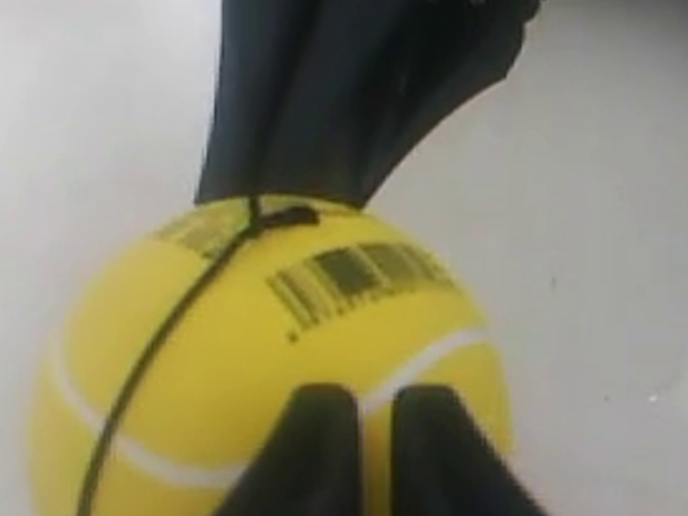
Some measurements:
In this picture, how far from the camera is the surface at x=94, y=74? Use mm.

553 millimeters.

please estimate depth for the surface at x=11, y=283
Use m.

0.443 meters.

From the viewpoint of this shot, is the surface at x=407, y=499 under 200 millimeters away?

Yes.

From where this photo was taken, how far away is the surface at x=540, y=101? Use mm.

538 millimeters.

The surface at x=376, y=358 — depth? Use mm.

134 millimeters.

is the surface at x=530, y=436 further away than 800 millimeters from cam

No.

